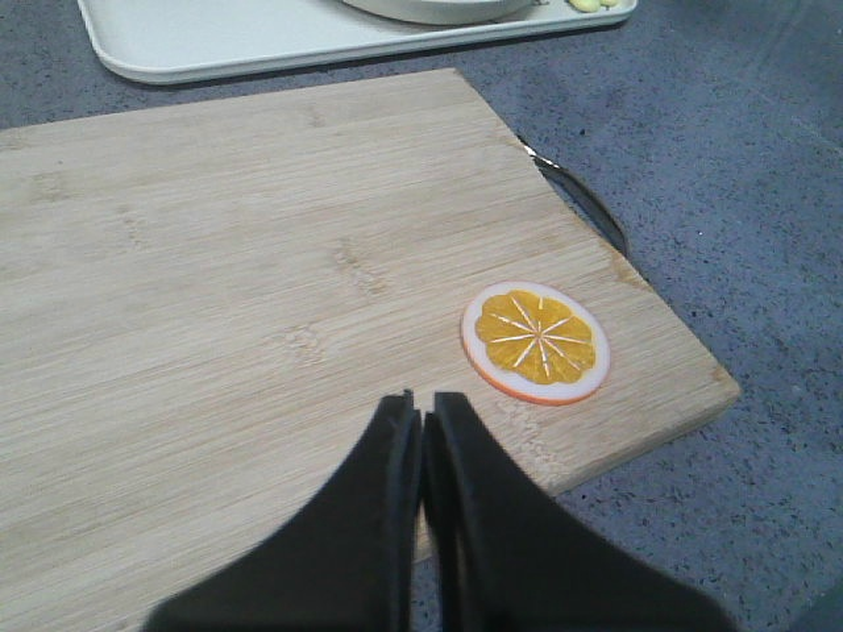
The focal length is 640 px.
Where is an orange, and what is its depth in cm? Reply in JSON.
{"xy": [534, 342], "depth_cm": 24.8}
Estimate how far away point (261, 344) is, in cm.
23.6
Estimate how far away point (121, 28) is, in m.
0.384
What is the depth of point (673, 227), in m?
0.338
